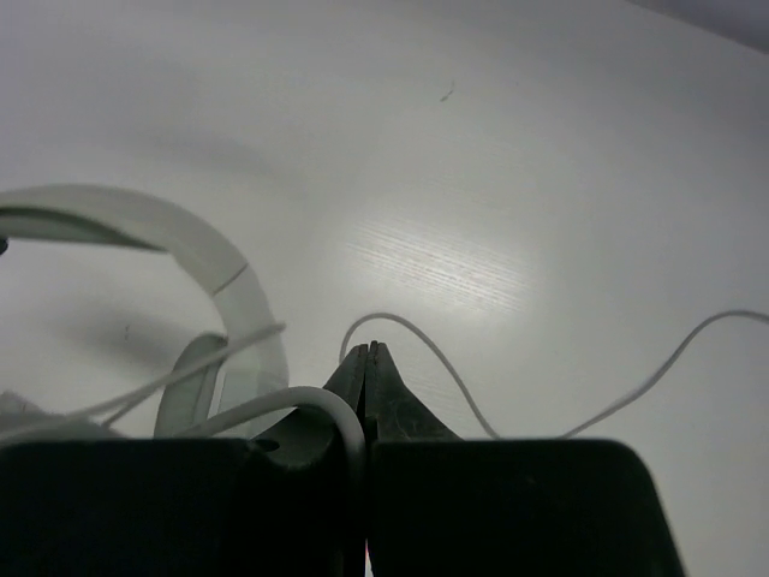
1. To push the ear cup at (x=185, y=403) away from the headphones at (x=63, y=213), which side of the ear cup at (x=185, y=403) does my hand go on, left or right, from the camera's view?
Left.
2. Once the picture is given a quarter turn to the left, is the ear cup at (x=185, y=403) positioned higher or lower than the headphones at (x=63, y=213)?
Higher.
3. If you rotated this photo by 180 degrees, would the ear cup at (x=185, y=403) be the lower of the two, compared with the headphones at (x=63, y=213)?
No.
